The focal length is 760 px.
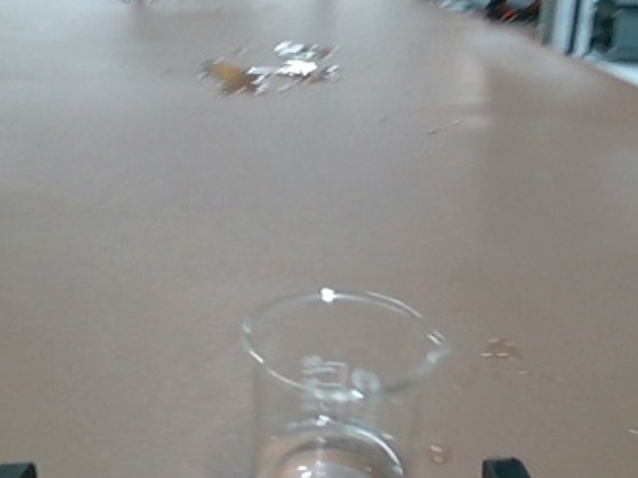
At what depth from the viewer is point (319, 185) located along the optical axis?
455 millimetres

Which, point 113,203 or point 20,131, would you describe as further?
point 20,131

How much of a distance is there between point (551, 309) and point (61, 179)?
0.957ft

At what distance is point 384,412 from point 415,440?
0.016 meters

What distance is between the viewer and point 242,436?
25.0 cm

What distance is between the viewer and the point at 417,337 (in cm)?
30.7

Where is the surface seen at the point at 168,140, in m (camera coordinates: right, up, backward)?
(-0.106, 0.069, -0.524)

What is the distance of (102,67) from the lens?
0.728 meters

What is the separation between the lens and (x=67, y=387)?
0.881ft

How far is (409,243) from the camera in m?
0.385

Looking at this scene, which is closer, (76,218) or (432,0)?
(76,218)

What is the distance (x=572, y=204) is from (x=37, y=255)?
294 mm

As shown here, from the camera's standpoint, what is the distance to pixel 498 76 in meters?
0.728

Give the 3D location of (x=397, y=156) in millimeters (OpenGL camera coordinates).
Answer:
(53, 56, -509)

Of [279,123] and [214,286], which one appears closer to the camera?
[214,286]

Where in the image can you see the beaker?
(341, 438)

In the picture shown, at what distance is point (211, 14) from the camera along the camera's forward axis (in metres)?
1.036

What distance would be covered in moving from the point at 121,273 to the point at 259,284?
0.064 metres
